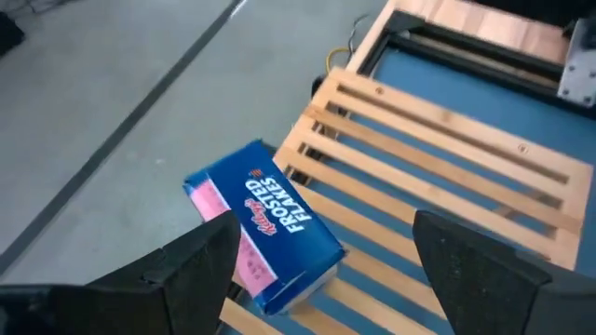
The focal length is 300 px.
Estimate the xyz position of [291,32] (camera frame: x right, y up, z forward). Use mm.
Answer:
(-48, 766, 1664)

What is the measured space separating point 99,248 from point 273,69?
1.139 meters

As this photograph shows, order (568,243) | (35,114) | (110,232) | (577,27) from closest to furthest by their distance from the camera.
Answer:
(568,243)
(577,27)
(110,232)
(35,114)

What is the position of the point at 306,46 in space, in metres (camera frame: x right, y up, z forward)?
(0.033, 0.667, 1.614)

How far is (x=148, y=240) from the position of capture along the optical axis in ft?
4.037

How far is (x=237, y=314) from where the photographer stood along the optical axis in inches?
8.62

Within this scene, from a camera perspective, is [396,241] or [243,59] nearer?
[396,241]

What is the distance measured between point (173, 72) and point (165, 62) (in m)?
0.091

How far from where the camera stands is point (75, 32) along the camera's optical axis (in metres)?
1.751

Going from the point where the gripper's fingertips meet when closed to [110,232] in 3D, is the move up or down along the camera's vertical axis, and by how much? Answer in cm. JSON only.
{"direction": "down", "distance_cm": 24.1}

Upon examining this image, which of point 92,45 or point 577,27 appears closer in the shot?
point 577,27

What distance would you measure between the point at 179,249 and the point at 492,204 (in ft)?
0.847

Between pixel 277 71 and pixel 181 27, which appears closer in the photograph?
pixel 277 71

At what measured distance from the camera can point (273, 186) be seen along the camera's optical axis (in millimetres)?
144

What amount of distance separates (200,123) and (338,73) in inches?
49.48

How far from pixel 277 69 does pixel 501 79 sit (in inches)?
47.95

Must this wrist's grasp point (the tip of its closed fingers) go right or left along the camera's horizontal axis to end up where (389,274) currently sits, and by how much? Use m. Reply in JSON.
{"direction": "right", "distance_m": 0.057}

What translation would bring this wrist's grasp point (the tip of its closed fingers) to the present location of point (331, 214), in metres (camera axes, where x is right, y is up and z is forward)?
(0.016, -0.017, 0.138)

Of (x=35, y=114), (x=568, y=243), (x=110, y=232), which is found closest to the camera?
(x=568, y=243)

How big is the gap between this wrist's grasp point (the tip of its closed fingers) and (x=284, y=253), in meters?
0.030

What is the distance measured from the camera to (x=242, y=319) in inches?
8.56

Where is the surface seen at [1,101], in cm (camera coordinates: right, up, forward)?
(-155.9, 35.7, 155.8)

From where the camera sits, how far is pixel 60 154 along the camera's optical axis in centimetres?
142.0

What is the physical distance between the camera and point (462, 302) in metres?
0.079

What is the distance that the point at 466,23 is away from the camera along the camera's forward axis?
541 millimetres

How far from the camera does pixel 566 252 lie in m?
0.229

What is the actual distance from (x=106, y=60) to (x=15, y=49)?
56.0cm
